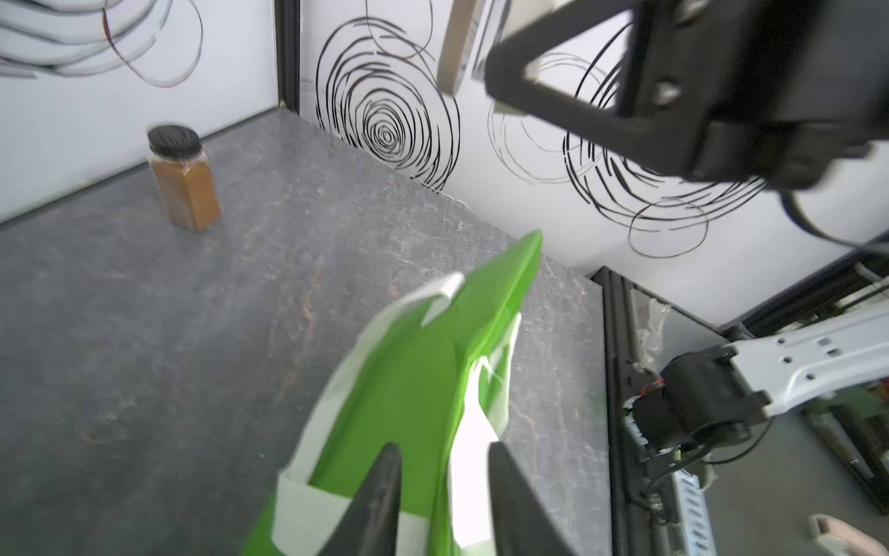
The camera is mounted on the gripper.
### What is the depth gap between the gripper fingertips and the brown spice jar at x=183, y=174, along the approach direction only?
28.0 cm

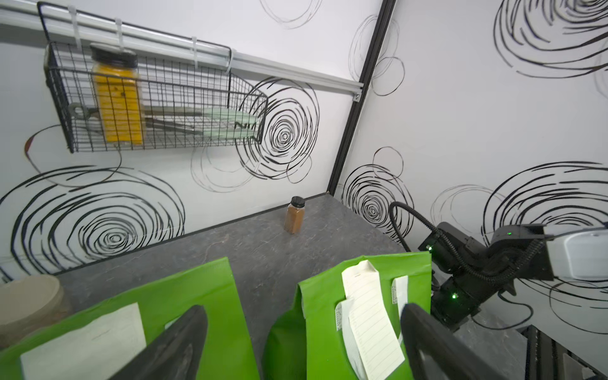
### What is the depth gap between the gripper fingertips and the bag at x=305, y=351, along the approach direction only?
7.8 cm

